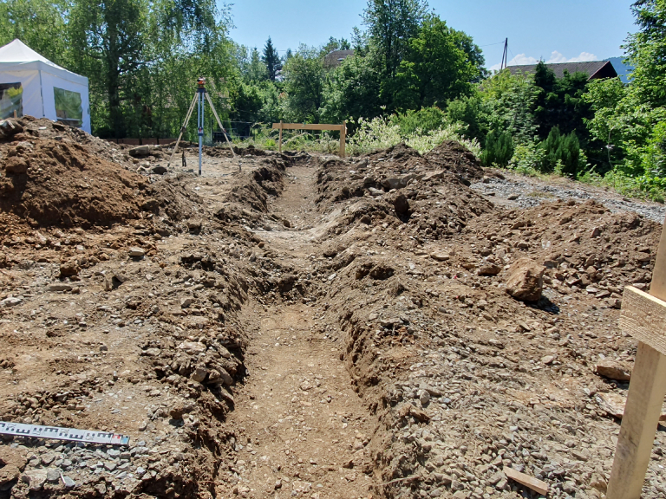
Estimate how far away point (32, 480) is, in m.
2.450
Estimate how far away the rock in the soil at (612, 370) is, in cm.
359.0
